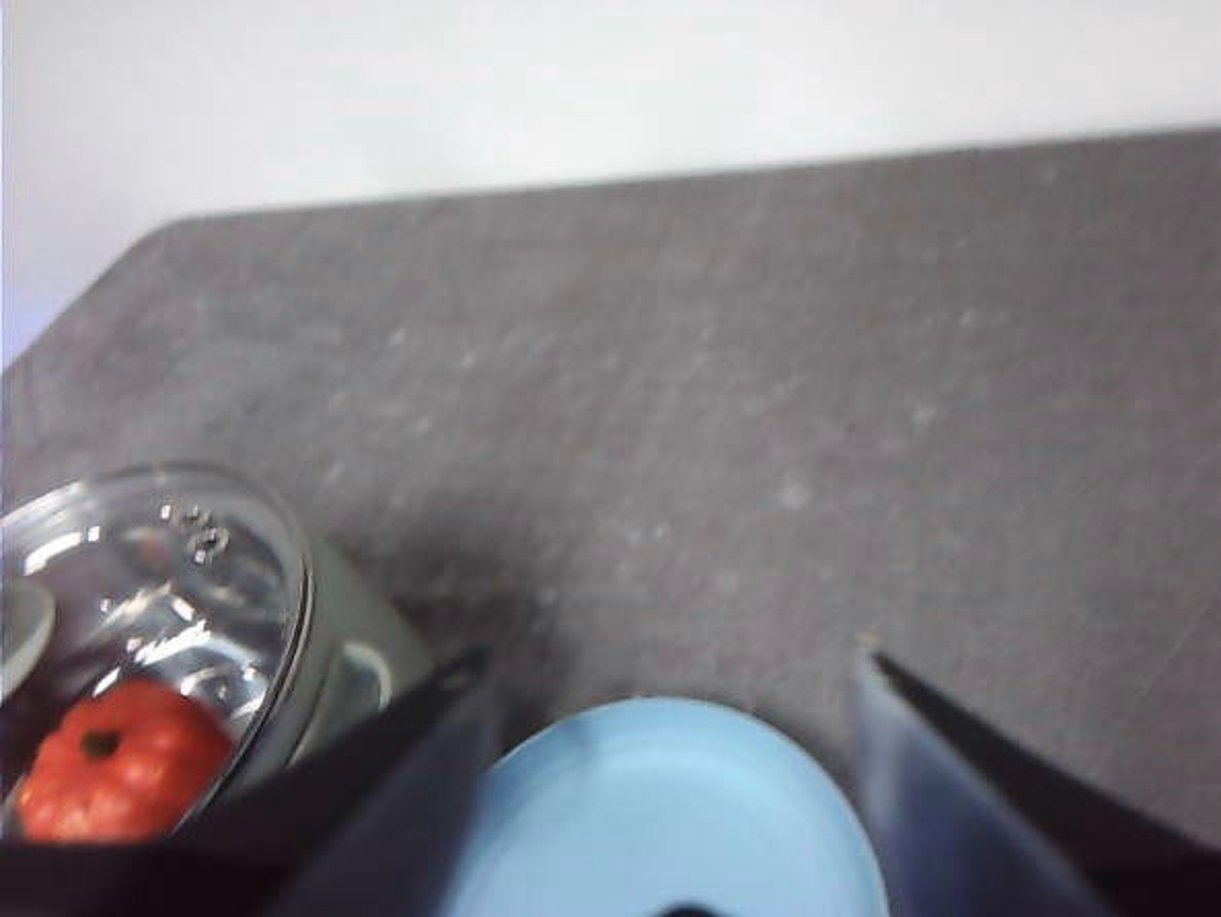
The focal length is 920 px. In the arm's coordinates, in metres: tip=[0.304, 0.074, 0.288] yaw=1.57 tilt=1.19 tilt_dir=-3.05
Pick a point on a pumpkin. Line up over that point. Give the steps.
Pumpkin: pixel (124, 761)
Where the gripper would land: below the image
Offset right in the image ≈ -0.260 m
Offset up in the image ≈ 0.112 m
Image right, in the arm's axes = (cos(yaw), sin(yaw)) = (cos(1.57), sin(1.57)) = (0.001, 1.000)
Image up, in the arm's axes = (-sin(yaw), cos(yaw)) = (-1.000, 0.001)
Move = offset right * image right + offset up * image up = -0.260 * (0.001, 1.000) + 0.112 * (-1.000, 0.001) = (-0.112, -0.260) m
Goal = tip + move = (0.304, 0.074) + (-0.112, -0.260) = (0.192, -0.186) m
Distance to move = sqrt((-0.112)^2 + (-0.260)^2) = 0.283 m
Lined up already (within 0.02 m)? 0.283 >= 0.02, so no
